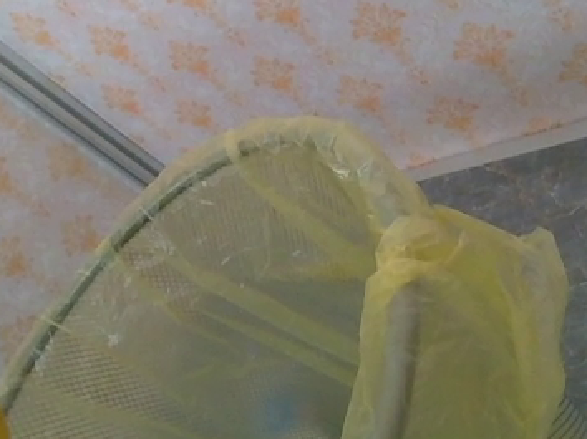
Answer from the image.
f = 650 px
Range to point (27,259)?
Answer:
Around 77.8 centimetres.
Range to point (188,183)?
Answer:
Around 33.7 centimetres.
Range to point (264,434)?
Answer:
Around 41.4 centimetres.
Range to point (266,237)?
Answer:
Around 34.8 centimetres.
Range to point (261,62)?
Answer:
Around 66.1 centimetres.
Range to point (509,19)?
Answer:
Around 51.9 centimetres.
